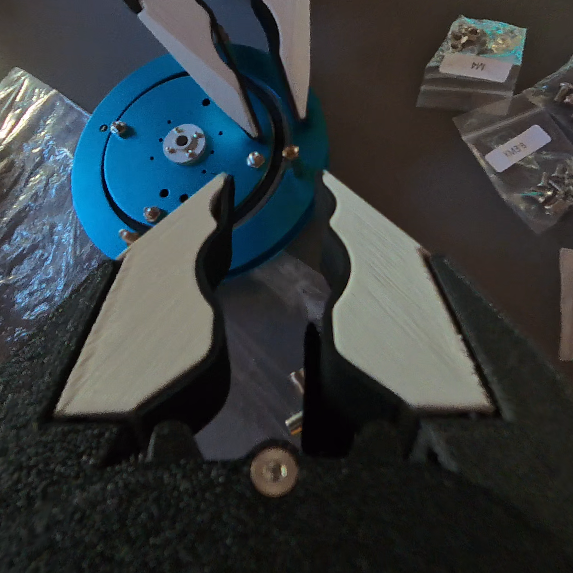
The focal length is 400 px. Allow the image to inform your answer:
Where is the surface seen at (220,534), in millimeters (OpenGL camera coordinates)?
(-8, -27, -52)

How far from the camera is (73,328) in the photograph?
3.08 inches

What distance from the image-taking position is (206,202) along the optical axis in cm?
11.1

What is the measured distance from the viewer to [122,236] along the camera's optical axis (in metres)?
0.167

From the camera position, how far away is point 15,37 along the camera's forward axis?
23.7 cm

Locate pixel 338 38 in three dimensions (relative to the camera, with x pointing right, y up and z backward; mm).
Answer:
(29, 139, -201)

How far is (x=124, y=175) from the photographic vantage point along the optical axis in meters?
0.175

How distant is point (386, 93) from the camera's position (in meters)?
0.190

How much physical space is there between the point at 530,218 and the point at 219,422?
15.5 cm

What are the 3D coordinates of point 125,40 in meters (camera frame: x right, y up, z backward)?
(-0.100, 0.153, -0.222)

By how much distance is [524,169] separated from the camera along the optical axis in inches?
6.83

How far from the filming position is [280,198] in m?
0.162

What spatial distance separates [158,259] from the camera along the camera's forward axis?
3.66 inches
